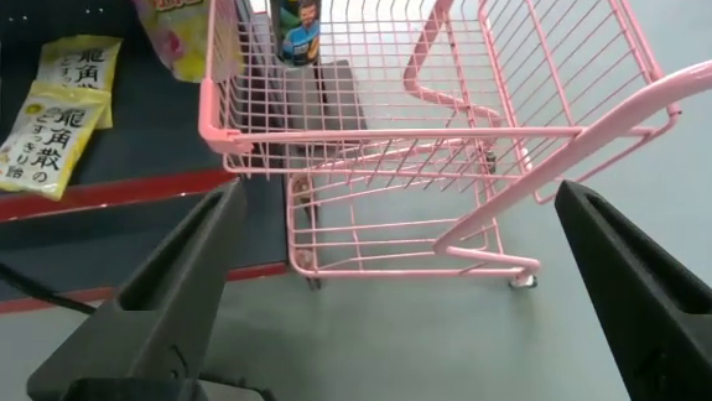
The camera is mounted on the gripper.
[request] the depth at the spot at (63, 69) (mm)?
[reply] 700
[request] From where the camera sits, does the spot at (140, 31) lie nearer than the spot at (520, 397)?
[reply] yes
[request] Range to the spot at (151, 8) (mm)?
[reply] 618
[request] What's the distance from my viewpoint to the spot at (269, 326) (mm)?
[reply] 1072
[request] So is the spot at (410, 256) further from the camera than 2000 millimetres, would you say?
[reply] no
[request] Report the depth value at the spot at (706, 41). Give it in mm.
[reply] 1514
